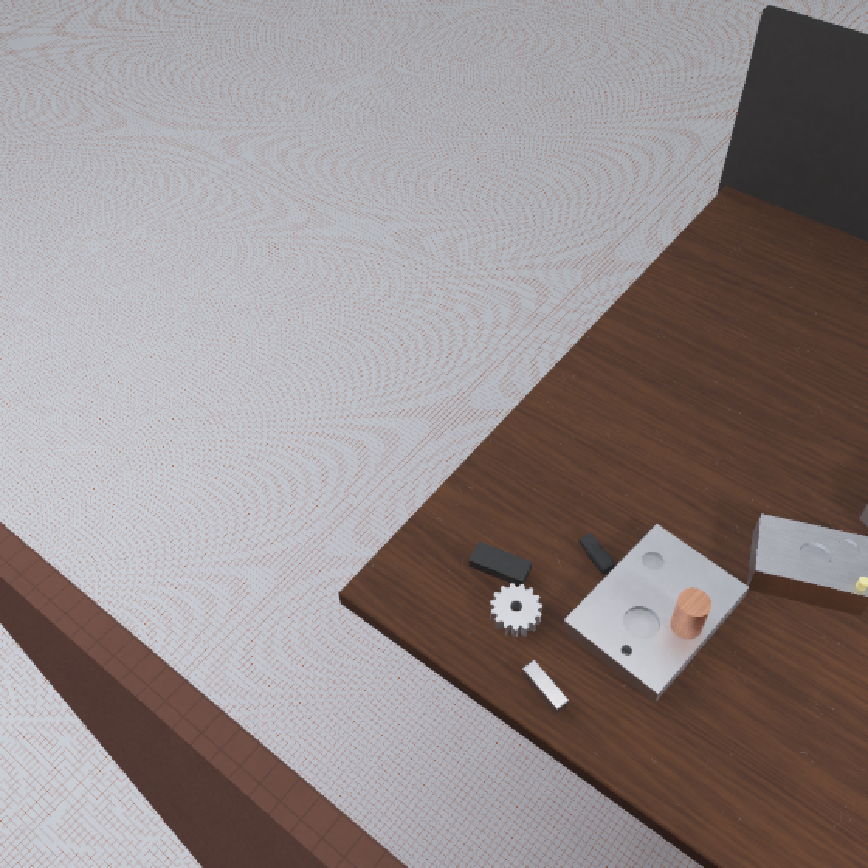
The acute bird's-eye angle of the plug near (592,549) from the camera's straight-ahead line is 28°.
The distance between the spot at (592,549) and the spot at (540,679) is 18.3 cm.
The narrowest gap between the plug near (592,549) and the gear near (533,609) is 8.6 cm.
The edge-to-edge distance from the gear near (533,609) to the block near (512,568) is 0.6 cm.
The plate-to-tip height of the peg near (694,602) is 5.2 cm.
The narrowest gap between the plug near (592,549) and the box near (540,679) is 14.7 cm.
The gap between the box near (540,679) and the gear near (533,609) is 3.7 cm.
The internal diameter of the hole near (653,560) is 2.6 cm.
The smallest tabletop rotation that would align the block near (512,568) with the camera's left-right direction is 26°.
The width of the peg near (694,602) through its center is 3.6 cm.
